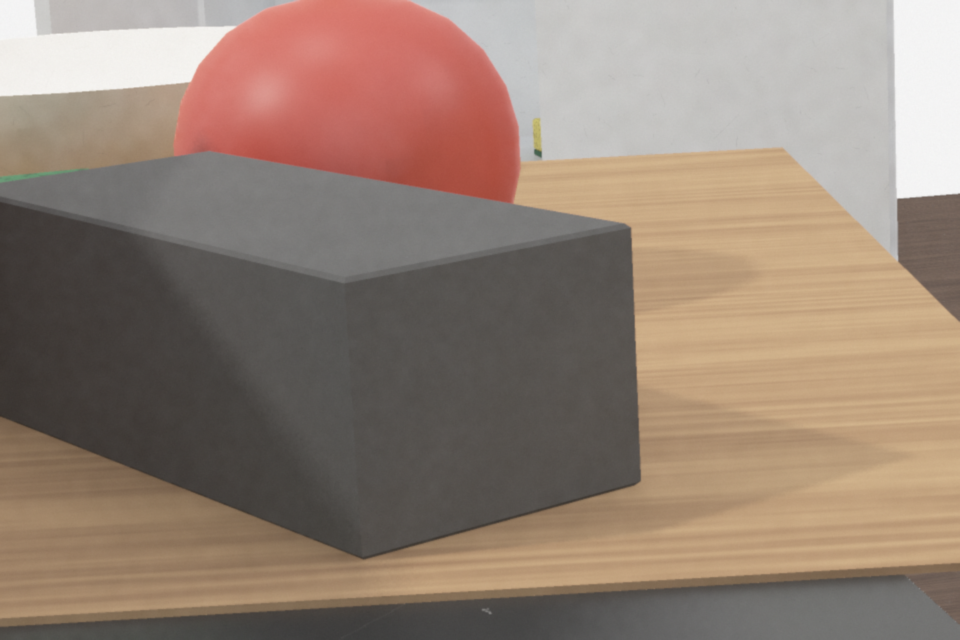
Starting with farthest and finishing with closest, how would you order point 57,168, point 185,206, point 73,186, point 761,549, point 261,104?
1. point 57,168
2. point 261,104
3. point 73,186
4. point 185,206
5. point 761,549

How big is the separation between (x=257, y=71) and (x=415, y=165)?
1.62 inches

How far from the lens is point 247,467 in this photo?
0.418m

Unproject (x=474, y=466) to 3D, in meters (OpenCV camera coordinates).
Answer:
(-0.001, 0.024, 0.404)

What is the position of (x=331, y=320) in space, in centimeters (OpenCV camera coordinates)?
(-2.4, 0.0, 38.8)

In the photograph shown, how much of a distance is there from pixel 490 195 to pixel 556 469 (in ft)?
0.486

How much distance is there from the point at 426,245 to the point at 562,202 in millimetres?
309

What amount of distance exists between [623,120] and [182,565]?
6.433ft

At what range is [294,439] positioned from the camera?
0.404 metres

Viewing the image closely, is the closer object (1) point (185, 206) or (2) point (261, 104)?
(1) point (185, 206)

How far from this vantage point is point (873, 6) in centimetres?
227.9

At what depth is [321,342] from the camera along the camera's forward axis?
39.2cm

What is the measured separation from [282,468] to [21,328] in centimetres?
9.6

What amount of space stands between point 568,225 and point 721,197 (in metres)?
0.295

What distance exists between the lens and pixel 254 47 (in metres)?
0.546

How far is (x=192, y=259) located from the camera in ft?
1.381

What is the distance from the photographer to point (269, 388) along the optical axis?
16.04 inches

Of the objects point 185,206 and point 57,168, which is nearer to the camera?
point 185,206

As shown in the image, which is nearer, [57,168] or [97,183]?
[97,183]

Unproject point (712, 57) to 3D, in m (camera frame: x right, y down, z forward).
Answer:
(0.220, -0.248, 2.310)

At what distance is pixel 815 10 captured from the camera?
2287mm

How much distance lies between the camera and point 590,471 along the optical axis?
0.419 meters

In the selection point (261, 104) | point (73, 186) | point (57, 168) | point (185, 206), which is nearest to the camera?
point (185, 206)
